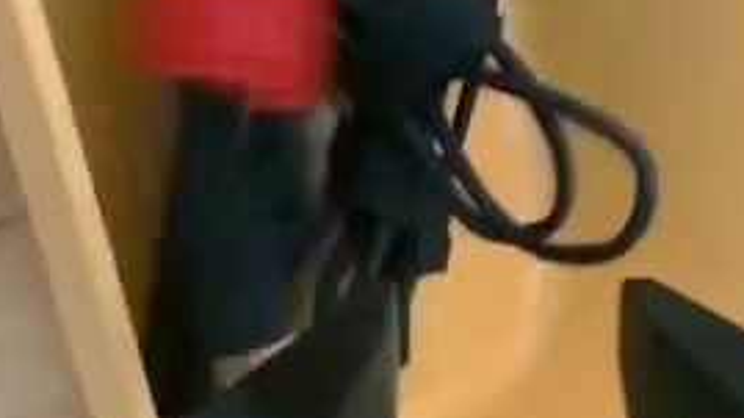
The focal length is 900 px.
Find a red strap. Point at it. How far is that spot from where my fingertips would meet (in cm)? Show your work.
Where the fingertips would meet: pixel (516, 325), depth ≈ 11.0 cm
Red strap: pixel (266, 37), depth ≈ 13.9 cm
Forward = object depth − fingertip depth = 13.9 − 11.0 = 2.9 cm
Right of the fingertips ≈ -3.6 cm
Down from the fingertips ≈ -3.9 cm
Total distance = √(forward² + right² + down²) = √(2.9² + (-3.6)² + (-3.9)²) = 6.0 cm
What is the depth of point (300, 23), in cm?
14.2
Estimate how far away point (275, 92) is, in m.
0.14
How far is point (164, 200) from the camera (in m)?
0.16
